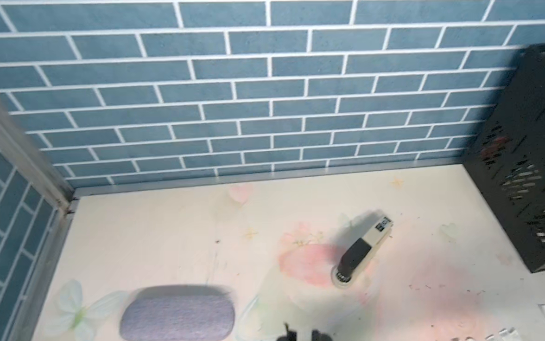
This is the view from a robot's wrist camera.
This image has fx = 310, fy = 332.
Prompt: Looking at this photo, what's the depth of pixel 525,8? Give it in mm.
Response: 448

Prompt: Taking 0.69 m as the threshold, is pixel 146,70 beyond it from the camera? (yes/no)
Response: No

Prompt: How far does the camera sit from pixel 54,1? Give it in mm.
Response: 420

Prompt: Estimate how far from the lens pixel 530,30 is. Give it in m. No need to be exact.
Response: 0.48

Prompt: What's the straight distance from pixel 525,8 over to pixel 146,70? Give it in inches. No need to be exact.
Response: 24

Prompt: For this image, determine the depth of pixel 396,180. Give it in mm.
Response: 651

